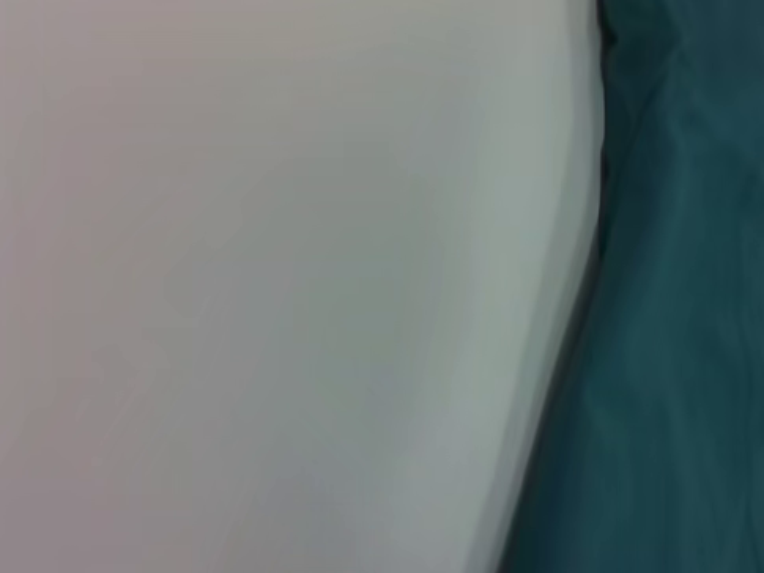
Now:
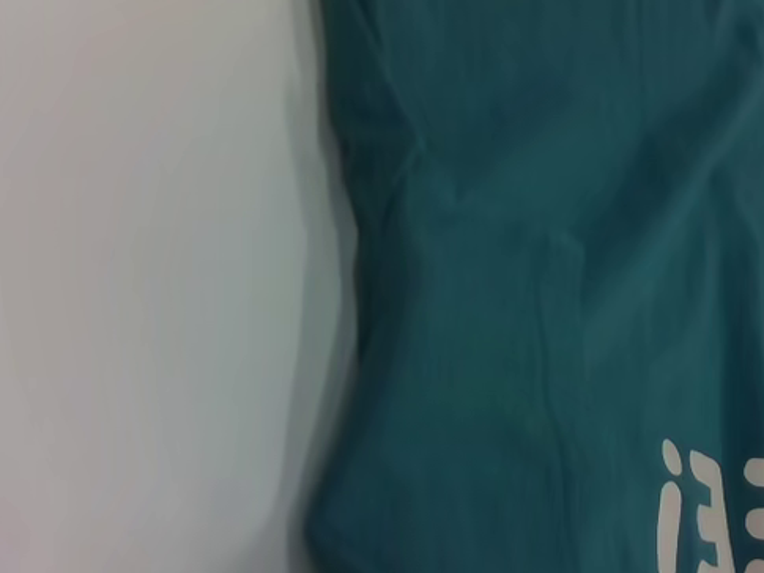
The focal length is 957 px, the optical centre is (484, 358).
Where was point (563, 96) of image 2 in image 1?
[761, 61]
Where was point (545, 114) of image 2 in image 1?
[749, 70]
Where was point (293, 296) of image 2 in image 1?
[567, 154]
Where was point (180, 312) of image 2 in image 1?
[494, 134]
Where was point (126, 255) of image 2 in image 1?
[464, 71]
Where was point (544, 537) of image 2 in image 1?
[729, 436]
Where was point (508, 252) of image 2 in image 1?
[727, 170]
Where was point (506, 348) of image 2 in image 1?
[716, 256]
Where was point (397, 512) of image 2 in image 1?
[632, 364]
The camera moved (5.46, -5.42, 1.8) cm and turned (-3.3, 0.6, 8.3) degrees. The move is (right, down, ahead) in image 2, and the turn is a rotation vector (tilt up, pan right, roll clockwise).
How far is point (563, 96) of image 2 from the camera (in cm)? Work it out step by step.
In image 1: (761, 61)
Lens distortion: small
With the camera's turn undone = (761, 61) rotated by (3.3, -0.6, -8.3) degrees = (705, -37)
Parallax in x = 705 - 563 = 142 px
Pixels from centre = 705 - 484 = 221 px
Depth = (focal length * move right - pixels from centre * move ahead) / parallax = (957 * 5.46 - 221 * 1.8) / 142 = (5225.22 - 397.8) / 142 = 4827.42 / 142 = 34.0 cm
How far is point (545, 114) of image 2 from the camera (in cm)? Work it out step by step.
In image 1: (749, 70)
Lens distortion: small
With the camera's turn undone = (749, 70) rotated by (3.3, -0.6, -8.3) degrees = (694, -26)
Parallax in x = 694 - 545 = 149 px
Pixels from centre = 694 - 484 = 210 px
Depth = (focal length * move right - pixels from centre * move ahead) / parallax = (957 * 5.46 - 210 * 1.8) / 149 = (5225.22 - 378) / 149 = 4847.22 / 149 = 32.5 cm
